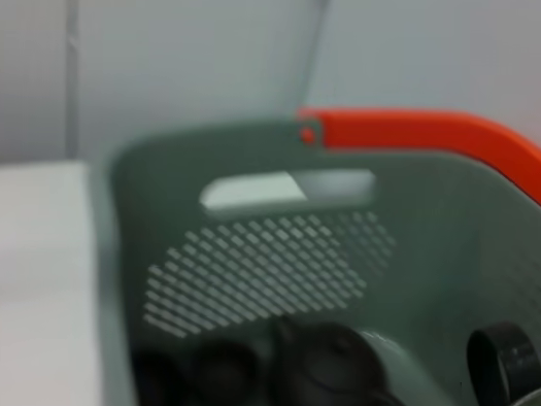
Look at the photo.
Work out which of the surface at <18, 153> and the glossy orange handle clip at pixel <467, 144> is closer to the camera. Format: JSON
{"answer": "glossy orange handle clip at pixel <467, 144>"}

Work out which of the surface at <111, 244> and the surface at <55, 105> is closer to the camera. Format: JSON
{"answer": "surface at <111, 244>"}

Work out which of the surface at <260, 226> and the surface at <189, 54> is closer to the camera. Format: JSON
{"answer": "surface at <260, 226>"}

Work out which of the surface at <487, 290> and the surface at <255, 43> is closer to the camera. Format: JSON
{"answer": "surface at <487, 290>"}

